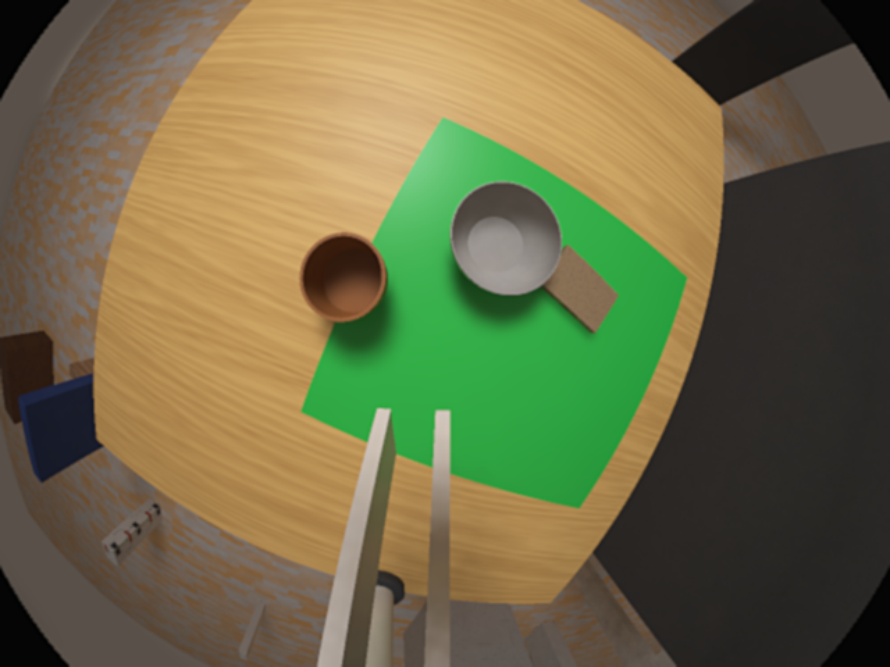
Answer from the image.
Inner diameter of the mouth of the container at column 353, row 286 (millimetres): 75
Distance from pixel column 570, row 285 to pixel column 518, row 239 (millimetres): 84
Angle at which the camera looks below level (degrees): 81
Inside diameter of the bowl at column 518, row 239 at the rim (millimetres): 117
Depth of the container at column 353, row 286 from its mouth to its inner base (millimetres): 63
